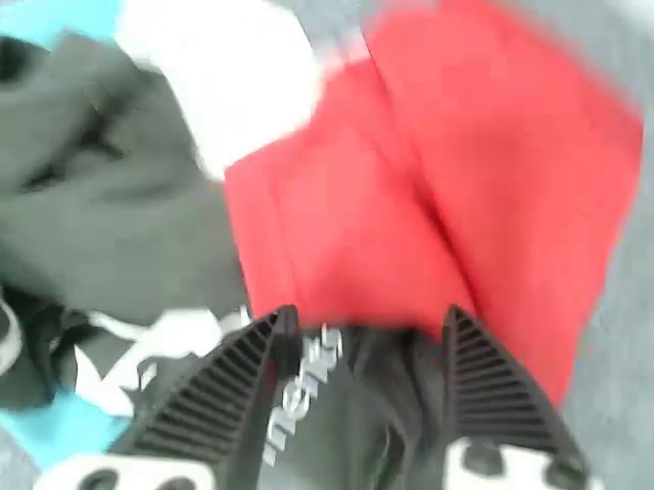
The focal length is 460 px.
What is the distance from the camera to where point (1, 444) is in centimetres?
21.9

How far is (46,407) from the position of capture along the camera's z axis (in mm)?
213

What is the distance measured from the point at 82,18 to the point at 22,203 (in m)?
0.104

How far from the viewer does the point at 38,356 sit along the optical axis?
0.682 ft

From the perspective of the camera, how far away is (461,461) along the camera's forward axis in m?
0.075

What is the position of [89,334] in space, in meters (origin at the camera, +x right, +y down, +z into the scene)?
(-0.106, 0.040, 0.209)

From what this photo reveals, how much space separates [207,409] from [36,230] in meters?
0.163

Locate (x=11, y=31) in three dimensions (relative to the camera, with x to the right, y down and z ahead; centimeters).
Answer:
(-15.9, -11.0, 23.4)

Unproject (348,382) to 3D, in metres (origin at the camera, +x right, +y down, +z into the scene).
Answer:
(0.011, 0.060, 0.203)

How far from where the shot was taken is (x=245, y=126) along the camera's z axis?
0.243m

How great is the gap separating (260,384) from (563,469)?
0.194ft

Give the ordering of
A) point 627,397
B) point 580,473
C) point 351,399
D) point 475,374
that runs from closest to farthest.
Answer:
1. point 580,473
2. point 475,374
3. point 351,399
4. point 627,397

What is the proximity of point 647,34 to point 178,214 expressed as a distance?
304 millimetres

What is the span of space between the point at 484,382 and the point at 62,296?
0.186 m

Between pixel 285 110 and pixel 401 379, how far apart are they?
148 millimetres

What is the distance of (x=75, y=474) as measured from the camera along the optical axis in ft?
0.233

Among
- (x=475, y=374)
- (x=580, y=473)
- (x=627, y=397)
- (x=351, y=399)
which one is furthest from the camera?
(x=627, y=397)

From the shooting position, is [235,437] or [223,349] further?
[223,349]

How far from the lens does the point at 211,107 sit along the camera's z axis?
9.58 inches

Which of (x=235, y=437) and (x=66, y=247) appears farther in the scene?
(x=66, y=247)

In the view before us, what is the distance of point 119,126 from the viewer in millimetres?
226

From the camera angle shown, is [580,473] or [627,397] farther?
[627,397]

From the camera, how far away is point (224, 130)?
9.54 inches
